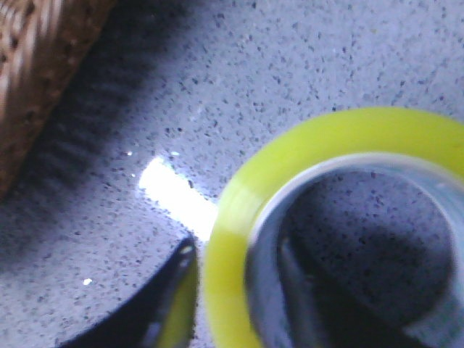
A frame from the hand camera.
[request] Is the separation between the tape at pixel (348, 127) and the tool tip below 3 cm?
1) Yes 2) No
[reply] 2)
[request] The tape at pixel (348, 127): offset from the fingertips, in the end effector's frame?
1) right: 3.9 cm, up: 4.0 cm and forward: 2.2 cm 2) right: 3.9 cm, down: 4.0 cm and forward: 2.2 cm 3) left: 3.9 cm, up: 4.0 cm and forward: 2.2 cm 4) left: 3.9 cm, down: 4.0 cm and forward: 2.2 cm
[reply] 1)
